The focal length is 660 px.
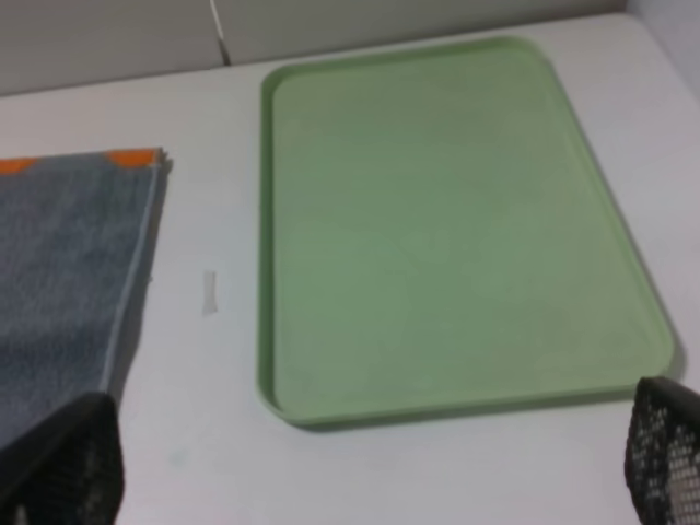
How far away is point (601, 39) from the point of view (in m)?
0.638

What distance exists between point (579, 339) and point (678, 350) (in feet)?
0.201

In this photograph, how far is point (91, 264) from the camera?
503 mm

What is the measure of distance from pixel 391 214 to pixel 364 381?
0.145m

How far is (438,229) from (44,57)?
0.401 m

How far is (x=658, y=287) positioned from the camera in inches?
18.24

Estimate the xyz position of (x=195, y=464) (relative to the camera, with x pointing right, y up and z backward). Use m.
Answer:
(-0.096, -0.123, -0.410)

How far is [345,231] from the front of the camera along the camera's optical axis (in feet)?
1.682

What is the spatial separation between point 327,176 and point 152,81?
22.3cm

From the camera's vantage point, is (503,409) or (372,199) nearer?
(503,409)

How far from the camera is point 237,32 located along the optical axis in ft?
2.047

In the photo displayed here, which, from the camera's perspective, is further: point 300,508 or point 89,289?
point 89,289

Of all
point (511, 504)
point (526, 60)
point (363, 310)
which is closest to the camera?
point (511, 504)

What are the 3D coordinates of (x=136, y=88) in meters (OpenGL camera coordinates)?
(-0.207, 0.168, -0.643)

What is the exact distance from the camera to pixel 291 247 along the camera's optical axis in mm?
507

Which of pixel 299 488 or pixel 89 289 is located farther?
pixel 89 289

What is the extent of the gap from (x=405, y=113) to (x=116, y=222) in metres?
0.261

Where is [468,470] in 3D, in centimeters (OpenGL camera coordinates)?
(6.9, -12.2, -39.6)

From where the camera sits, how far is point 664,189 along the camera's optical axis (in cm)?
51.6

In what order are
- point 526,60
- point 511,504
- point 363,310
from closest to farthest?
point 511,504 → point 363,310 → point 526,60

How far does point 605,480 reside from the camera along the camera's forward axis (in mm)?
387

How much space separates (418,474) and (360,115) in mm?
326

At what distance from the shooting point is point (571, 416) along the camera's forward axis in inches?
16.20
